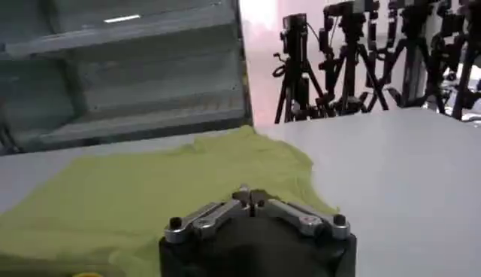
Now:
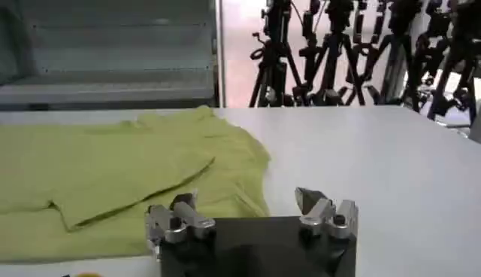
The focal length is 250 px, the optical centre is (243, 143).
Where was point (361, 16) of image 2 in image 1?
[374, 24]
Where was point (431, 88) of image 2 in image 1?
[454, 83]
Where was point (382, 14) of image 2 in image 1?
[394, 20]
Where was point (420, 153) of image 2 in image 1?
[442, 147]
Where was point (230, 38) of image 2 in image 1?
[253, 60]
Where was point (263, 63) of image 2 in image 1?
[285, 79]
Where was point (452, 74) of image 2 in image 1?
[473, 66]
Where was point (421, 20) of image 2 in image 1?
[433, 22]
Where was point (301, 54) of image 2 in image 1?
[320, 68]
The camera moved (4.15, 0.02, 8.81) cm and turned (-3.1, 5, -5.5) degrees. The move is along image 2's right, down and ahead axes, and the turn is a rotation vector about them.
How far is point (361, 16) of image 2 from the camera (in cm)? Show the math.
Match in image 1: (374, 24)
Lens distortion: small
With the camera's turn undone = (374, 24) rotated by (3.1, -5, 5.5) degrees = (361, 25)
Shift in y = 25 - 16 = 9 px, too small to triangulate
Depth by eye: about 108.9 cm
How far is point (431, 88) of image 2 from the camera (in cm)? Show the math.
Match in image 1: (454, 83)
Lens distortion: small
With the camera's turn undone = (454, 83) rotated by (3.1, -5, 5.5) degrees = (426, 92)
Shift in x = 426 - 431 = -5 px, too small to triangulate
Depth by eye: about 110.6 cm
